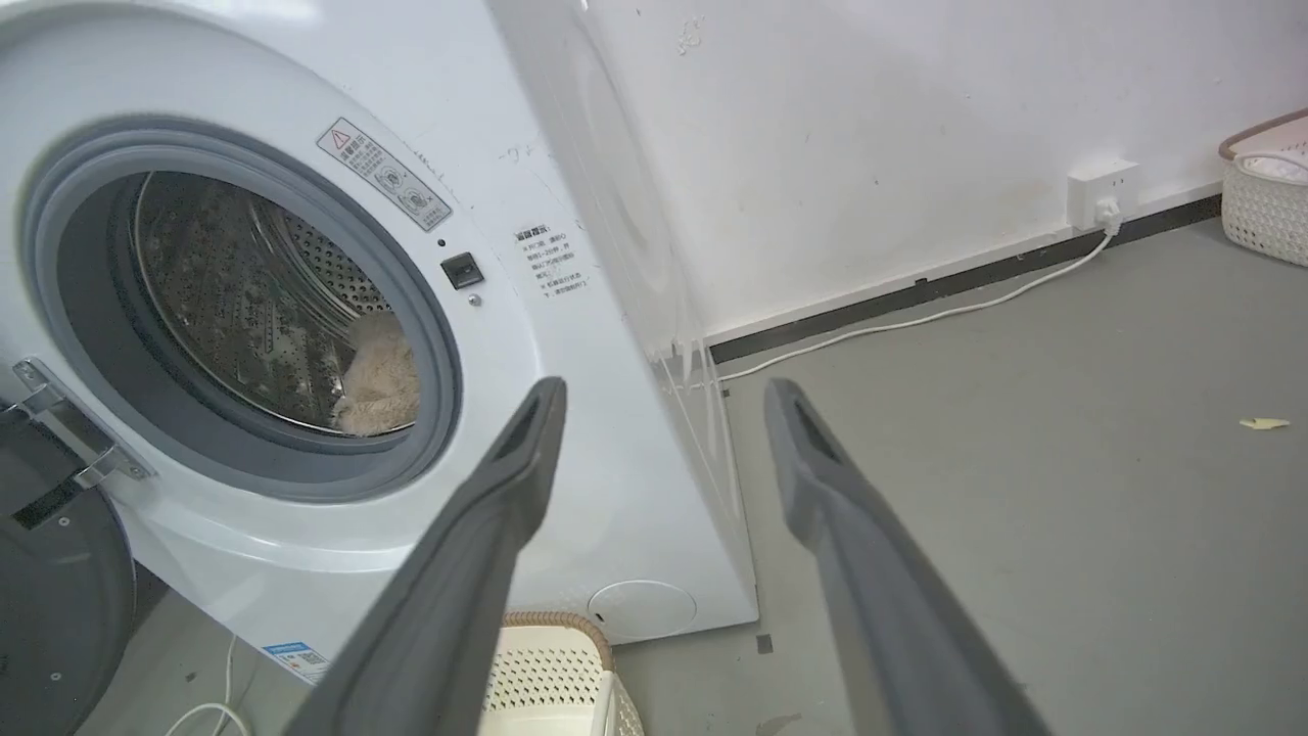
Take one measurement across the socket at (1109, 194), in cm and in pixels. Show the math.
Actual span ≈ 10.6 cm
Opposite edges: (1068, 194), (1137, 194)
Span in pixels = 1137 − 1068 = 69 px
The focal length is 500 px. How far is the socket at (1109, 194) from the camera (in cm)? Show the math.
Distance = focal length × actual span / span in pixels = 500 × 10.6 / 69 = 76.8 cm
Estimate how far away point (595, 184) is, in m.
0.355
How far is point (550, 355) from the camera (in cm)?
35.2
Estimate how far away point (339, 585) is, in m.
0.516
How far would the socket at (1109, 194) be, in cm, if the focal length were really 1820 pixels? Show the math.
Distance = focal length × actual span / span in pixels = 1820 × 10.6 / 69 = 279.6 cm
